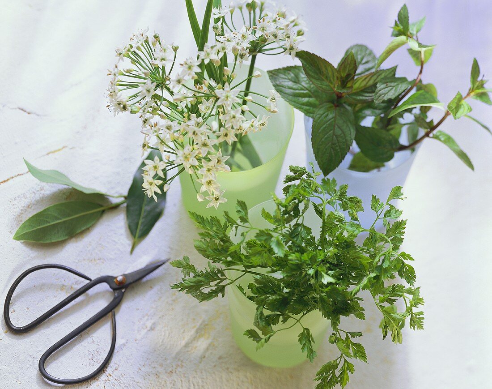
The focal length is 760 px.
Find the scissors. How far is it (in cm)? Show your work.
Location: (117, 299)
Opposite edges: (12, 331), (167, 259)
Size in pixels = √((167 - 12)² + (331 - 259)²) = 171 px
True size ≈ 15.4 cm
Depth = focal length · true size / size in pixels = 760 · 15.4 / 171 = 68.4 cm
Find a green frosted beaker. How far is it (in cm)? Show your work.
Location: (247, 310)
Opposite edges: (260, 204), (276, 367)
Size in pixels = √((276 - 260)² + (367 - 204)²) = 164 px
True size ≈ 13.9 cm
Depth = focal length · true size / size in pixels = 760 · 13.9 / 164 = 64.4 cm
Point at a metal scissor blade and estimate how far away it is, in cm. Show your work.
Location: (137, 274)
Opposite edges: (116, 284), (168, 259)
Size in pixels = √((168 - 116)² + (284 - 259)²) = 58 px
True size ≈ 5.4 cm
Depth = focal length · true size / size in pixels = 760 · 5.4 / 58 = 70.8 cm
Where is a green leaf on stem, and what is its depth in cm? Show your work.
Location: (142, 206)
Opposite edges: (132, 251), (152, 150)
Size in pixels = √((152 - 132)² + (251 - 150)²) = 103 px
True size ≈ 10.1 cm
Depth = focal length · true size / size in pixels = 760 · 10.1 / 103 = 74.5 cm
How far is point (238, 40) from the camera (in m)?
0.57
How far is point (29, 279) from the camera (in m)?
0.70
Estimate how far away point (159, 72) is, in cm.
57.5
